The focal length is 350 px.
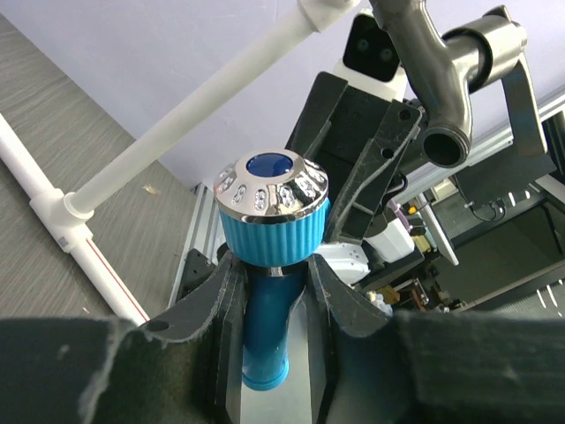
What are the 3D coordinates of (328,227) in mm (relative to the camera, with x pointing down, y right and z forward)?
(8, 27, 210)

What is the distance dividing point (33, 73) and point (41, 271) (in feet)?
1.06

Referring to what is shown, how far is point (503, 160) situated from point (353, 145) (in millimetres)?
807

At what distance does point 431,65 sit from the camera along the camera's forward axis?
13.4 centimetres

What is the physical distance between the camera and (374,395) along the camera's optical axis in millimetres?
47

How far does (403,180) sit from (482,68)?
0.734ft

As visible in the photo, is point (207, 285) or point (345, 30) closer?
point (207, 285)

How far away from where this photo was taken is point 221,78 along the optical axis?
0.952ft

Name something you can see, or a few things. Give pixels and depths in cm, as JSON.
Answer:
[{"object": "chrome-capped handle", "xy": [271, 201], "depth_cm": 10.5}]

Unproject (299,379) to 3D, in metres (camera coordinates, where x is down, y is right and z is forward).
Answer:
(0.308, 0.030, 0.641)

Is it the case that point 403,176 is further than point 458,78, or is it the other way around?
point 403,176

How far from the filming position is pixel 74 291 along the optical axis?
367 mm

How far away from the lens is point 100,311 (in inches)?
14.92

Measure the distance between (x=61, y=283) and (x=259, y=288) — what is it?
0.33m

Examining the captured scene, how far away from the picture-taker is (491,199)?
0.88m

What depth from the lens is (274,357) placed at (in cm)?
13.7

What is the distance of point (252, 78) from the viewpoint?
11.39 inches

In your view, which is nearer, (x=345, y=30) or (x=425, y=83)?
(x=425, y=83)
